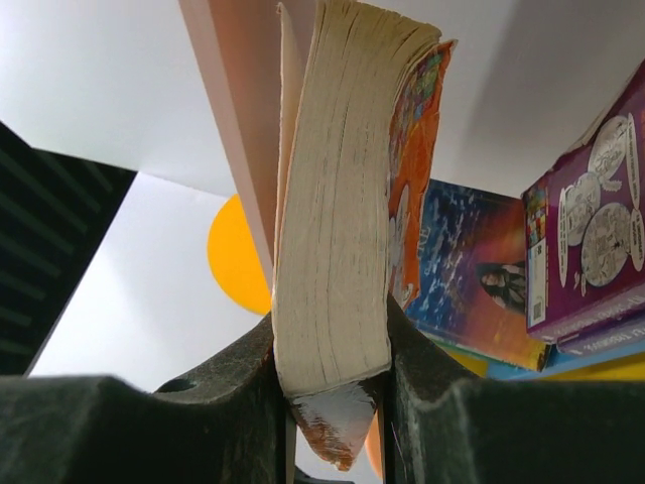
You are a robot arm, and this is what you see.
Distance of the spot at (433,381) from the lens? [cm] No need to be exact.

7

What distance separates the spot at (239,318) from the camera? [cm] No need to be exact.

96

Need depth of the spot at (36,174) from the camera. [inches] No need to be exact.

98

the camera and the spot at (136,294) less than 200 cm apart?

yes

